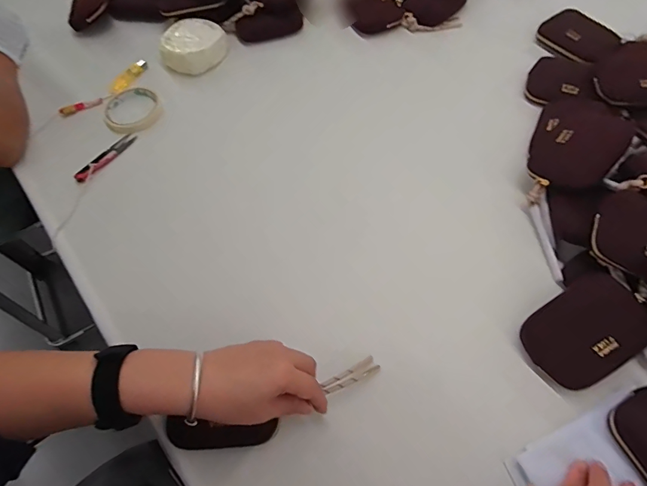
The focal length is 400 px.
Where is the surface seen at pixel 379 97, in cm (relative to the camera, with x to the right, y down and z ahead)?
(9.2, -23.8, 66.1)

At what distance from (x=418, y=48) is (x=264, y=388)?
61.6 cm

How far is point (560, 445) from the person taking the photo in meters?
0.394

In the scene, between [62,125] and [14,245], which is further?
[14,245]

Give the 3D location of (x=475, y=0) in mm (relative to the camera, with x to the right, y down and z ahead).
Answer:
(280, -447, 746)

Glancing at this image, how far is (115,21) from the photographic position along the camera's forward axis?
755 millimetres

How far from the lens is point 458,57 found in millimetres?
677

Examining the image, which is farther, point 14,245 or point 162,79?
point 14,245

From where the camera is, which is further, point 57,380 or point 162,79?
point 162,79

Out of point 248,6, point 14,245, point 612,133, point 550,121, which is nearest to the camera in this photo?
point 612,133

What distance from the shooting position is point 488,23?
0.711m

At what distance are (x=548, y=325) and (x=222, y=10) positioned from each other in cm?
71.8

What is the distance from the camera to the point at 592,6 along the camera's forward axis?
742 millimetres

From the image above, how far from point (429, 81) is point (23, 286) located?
1471mm

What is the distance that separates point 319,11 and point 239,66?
0.662 ft

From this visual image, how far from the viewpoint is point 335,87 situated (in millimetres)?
670

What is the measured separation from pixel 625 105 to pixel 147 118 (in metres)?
0.692

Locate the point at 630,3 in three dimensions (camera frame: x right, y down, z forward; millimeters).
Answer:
(574, -447, 755)

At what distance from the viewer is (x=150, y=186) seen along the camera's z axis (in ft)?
2.035

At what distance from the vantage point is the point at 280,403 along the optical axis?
1.193 feet

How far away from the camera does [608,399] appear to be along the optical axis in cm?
40.4

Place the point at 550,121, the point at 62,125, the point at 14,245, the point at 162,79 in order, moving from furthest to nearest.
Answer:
the point at 14,245 > the point at 162,79 > the point at 62,125 > the point at 550,121

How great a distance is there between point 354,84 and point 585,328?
488 millimetres
